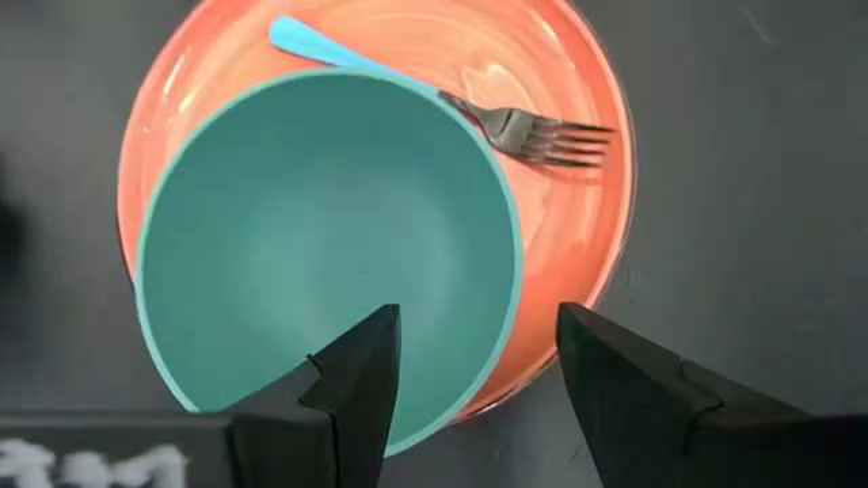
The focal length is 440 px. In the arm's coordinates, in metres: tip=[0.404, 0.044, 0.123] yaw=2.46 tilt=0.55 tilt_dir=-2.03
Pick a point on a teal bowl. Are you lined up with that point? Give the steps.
Teal bowl: at (332, 209)
Spot straight below the gripper: (484, 321)
Offset right in the image: about -0.075 m
Offset up in the image: about 0.055 m
Image right, in the arm's axes = (cos(yaw), sin(yaw)) = (cos(2.46), sin(2.46)) = (-0.777, 0.630)
Image up, in the arm's axes = (-sin(yaw), cos(yaw)) = (-0.630, -0.777)
Move = offset right * image right + offset up * image up = -0.075 * (-0.777, 0.630) + 0.055 * (-0.630, -0.777) = (0.024, -0.090) m
New position = tip + move = (0.404, 0.044) + (0.024, -0.090) = (0.428, -0.046) m
Length of the move = sqrt(0.024^2 + (-0.090)^2) = 0.093 m
Lined up (within 0.02 m)? 0.093 >= 0.02, so no
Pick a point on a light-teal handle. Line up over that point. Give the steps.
Light-teal handle: at (296, 38)
Spot straight below the gripper: (484, 321)
Offset right in the image: about -0.102 m
Offset up in the image: about 0.156 m
Image right, in the arm's axes = (cos(yaw), sin(yaw)) = (cos(2.46), sin(2.46)) = (-0.777, 0.630)
Image up, in the arm's axes = (-sin(yaw), cos(yaw)) = (-0.630, -0.777)
Move = offset right * image right + offset up * image up = -0.102 * (-0.777, 0.630) + 0.156 * (-0.630, -0.777) = (-0.019, -0.185) m
New position = tip + move = (0.404, 0.044) + (-0.019, -0.185) = (0.385, -0.141) m
Length of the move = sqrt((-0.019)^2 + (-0.185)^2) = 0.186 m
Lined up before moving (within 0.02 m)? 0.186 >= 0.02, so no
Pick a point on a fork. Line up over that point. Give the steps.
Fork: at (540, 140)
Spot straight below the gripper: (484, 321)
Offset right in the image: about 0.029 m
Offset up in the image: about 0.092 m
Image right, in the arm's axes = (cos(yaw), sin(yaw)) = (cos(2.46), sin(2.46)) = (-0.777, 0.630)
Image up, in the arm's axes = (-sin(yaw), cos(yaw)) = (-0.630, -0.777)
Move = offset right * image right + offset up * image up = 0.029 * (-0.777, 0.630) + 0.092 * (-0.630, -0.777) = (-0.080, -0.053) m
New position = tip + move = (0.404, 0.044) + (-0.080, -0.053) = (0.324, -0.009) m
Length of the move = sqrt((-0.080)^2 + (-0.053)^2) = 0.096 m
Lined up before moving (within 0.02 m)? 0.096 >= 0.02, so no
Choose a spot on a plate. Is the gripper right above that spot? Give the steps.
Plate: at (507, 52)
Spot straight below the gripper: (484, 321)
Offset right in the image: about 0.014 m
Offset up in the image: about 0.137 m
Image right, in the arm's axes = (cos(yaw), sin(yaw)) = (cos(2.46), sin(2.46)) = (-0.777, 0.630)
Image up, in the arm's axes = (-sin(yaw), cos(yaw)) = (-0.630, -0.777)
Move = offset right * image right + offset up * image up = 0.014 * (-0.777, 0.630) + 0.137 * (-0.630, -0.777) = (-0.097, -0.098) m
New position = tip + move = (0.404, 0.044) + (-0.097, -0.098) = (0.307, -0.054) m
Length of the move = sqrt((-0.097)^2 + (-0.098)^2) = 0.138 m
Lined up (within 0.02 m)? 0.138 >= 0.02, so no
